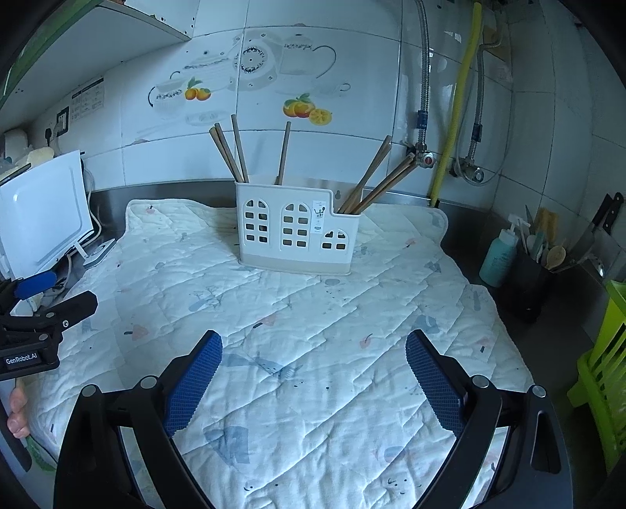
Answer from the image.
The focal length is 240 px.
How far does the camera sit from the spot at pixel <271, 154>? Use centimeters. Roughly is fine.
46
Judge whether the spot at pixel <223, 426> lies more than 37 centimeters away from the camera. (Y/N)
N
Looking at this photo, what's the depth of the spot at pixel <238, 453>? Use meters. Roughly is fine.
0.15
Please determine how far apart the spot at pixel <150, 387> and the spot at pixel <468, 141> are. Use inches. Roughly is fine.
25
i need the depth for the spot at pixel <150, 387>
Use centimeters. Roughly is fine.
6
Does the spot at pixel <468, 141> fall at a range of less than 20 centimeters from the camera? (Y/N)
N
